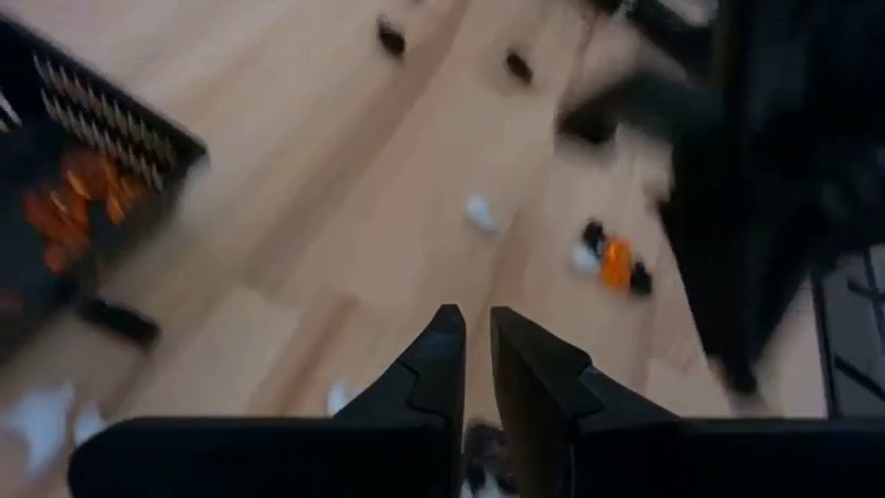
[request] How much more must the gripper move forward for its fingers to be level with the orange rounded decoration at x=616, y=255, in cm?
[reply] approx. 23.5 centimetres
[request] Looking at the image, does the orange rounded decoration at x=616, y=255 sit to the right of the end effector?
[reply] yep
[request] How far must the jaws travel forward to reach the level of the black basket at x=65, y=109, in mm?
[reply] approx. 137 millimetres
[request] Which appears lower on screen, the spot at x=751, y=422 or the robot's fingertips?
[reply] the spot at x=751, y=422
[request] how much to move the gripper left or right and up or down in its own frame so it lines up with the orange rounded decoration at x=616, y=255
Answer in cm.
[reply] right: 12.3 centimetres / down: 6.7 centimetres
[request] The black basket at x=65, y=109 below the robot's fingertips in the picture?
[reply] nope
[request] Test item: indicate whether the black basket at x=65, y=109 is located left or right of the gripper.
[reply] left
